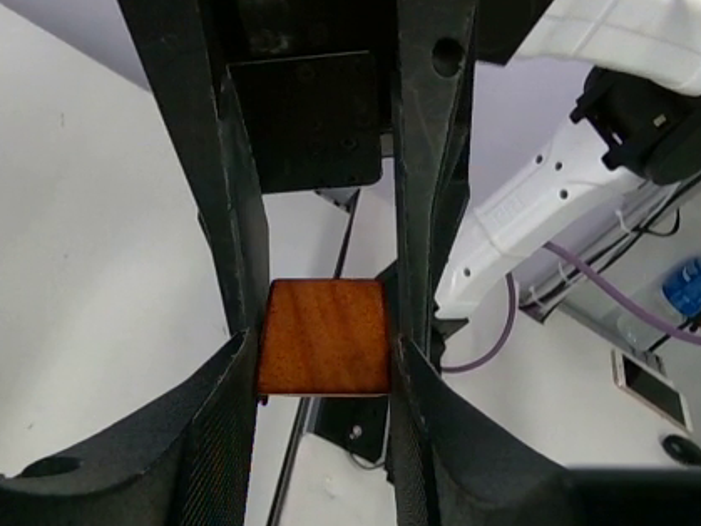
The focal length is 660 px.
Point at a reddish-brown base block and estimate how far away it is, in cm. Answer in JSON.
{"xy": [327, 325], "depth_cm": 15.2}
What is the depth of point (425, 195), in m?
0.154
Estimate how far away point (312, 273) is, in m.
0.739
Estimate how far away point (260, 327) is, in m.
0.166
